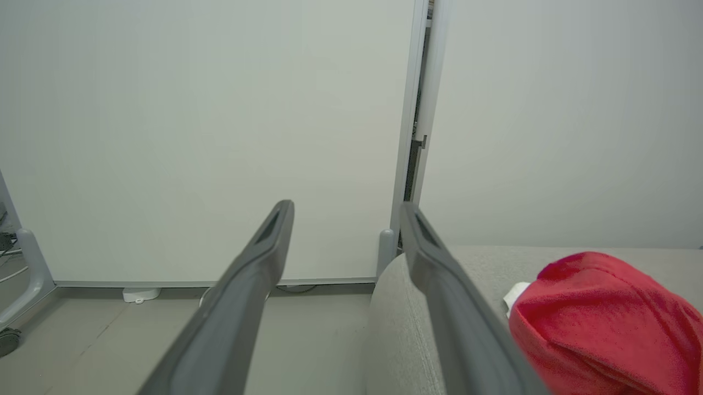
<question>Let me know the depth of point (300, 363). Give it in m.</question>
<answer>0.627 m</answer>
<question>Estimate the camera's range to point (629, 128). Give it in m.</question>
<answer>0.687 m</answer>
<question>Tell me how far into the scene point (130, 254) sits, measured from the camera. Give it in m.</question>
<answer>0.701 m</answer>
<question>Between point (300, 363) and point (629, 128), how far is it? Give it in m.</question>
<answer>1.048 m</answer>
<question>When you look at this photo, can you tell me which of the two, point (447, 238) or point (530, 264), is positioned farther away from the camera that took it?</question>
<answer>point (447, 238)</answer>
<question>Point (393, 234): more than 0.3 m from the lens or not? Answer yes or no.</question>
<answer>yes</answer>
